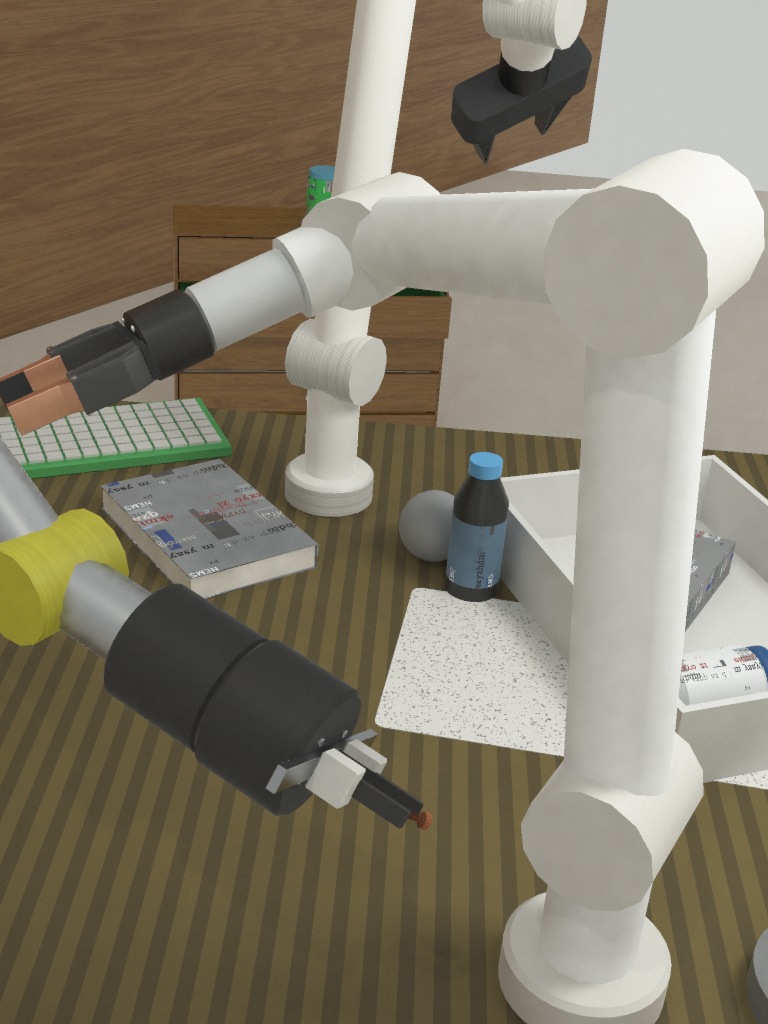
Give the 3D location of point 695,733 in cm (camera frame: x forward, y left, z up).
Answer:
(105.3, -23.7, -16.8)

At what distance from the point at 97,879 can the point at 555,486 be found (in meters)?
0.623

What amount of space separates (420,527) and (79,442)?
0.409 m

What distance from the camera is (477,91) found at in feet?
4.663

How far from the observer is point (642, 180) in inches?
25.03

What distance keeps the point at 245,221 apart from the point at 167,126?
1.035m

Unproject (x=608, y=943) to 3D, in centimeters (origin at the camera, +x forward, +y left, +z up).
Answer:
(83.7, -13.6, -26.1)

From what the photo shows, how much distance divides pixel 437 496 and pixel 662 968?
21.97 inches

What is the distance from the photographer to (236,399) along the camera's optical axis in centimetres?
309.4

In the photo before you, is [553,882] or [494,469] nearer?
[553,882]

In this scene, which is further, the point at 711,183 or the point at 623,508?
the point at 623,508

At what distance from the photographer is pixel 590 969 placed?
2.784 ft

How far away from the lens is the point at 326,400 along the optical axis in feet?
4.479

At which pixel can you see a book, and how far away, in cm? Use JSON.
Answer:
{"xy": [208, 528], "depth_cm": 132.3}

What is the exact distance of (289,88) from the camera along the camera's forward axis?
4.249m

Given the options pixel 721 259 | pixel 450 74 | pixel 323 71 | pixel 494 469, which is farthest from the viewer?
pixel 450 74

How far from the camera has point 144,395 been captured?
3408mm

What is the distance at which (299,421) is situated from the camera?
160.5cm
